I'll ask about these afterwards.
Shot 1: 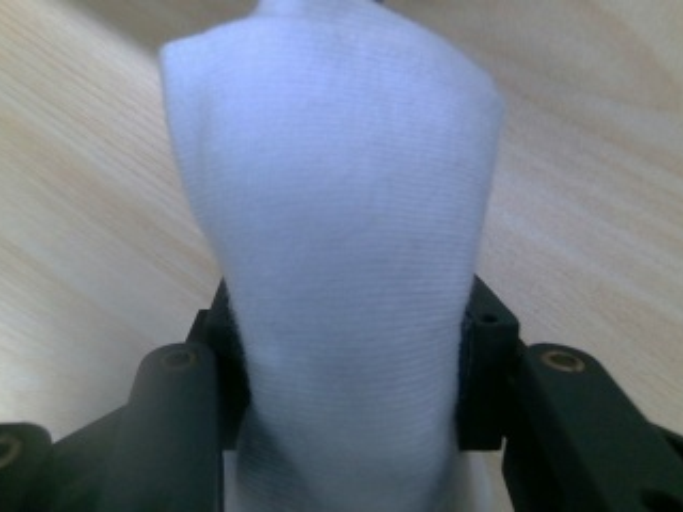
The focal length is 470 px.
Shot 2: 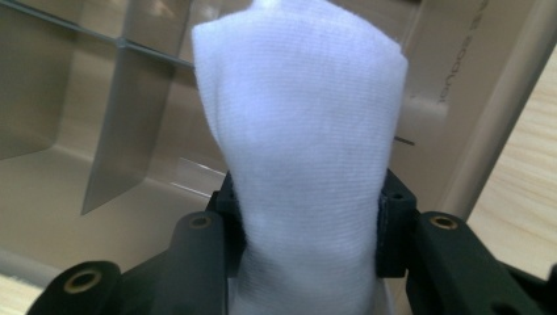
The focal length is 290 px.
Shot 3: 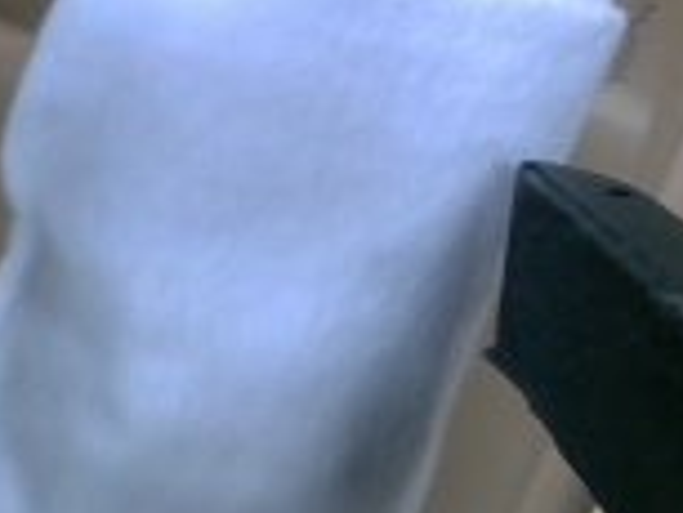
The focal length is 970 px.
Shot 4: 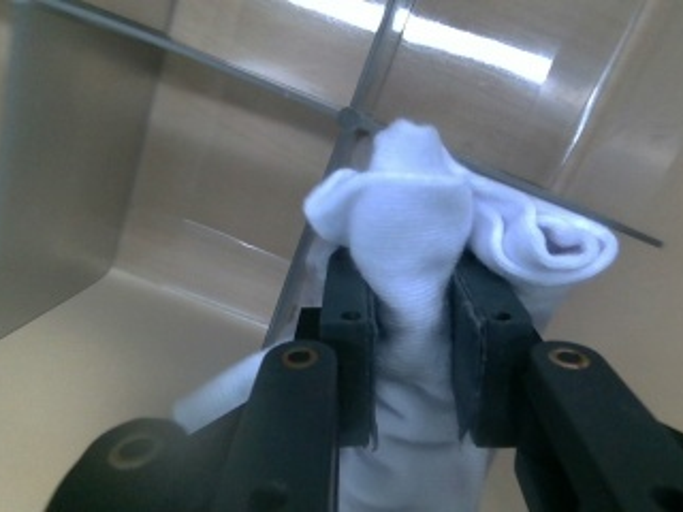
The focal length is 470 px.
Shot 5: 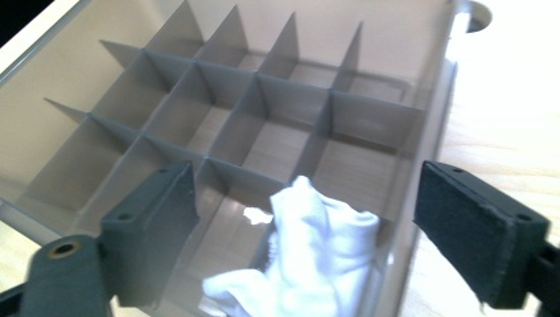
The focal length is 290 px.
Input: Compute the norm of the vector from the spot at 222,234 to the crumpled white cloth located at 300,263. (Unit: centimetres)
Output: 9.2cm
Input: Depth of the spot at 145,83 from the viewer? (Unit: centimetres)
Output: 26.3cm
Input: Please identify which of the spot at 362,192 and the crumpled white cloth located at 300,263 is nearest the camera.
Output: the crumpled white cloth located at 300,263
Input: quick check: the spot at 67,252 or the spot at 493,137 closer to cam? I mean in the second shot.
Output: the spot at 493,137
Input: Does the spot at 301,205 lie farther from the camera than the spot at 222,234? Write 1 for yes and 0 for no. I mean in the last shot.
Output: 0
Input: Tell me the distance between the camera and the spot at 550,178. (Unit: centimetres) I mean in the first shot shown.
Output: 12.9cm
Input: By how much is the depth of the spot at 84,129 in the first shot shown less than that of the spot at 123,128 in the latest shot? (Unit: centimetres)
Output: 8.8cm
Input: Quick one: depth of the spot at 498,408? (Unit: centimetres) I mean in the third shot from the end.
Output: 11.7cm
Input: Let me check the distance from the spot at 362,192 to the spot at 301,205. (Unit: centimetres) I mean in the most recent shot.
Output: 7.8cm
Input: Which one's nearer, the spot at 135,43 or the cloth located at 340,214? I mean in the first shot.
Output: the cloth located at 340,214
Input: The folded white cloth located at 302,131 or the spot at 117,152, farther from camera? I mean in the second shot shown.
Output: the spot at 117,152
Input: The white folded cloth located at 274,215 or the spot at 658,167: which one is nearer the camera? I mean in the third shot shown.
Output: the white folded cloth located at 274,215
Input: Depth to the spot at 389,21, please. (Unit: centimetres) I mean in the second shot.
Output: 14.4cm
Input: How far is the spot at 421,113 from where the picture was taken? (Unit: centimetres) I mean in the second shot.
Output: 10.9cm
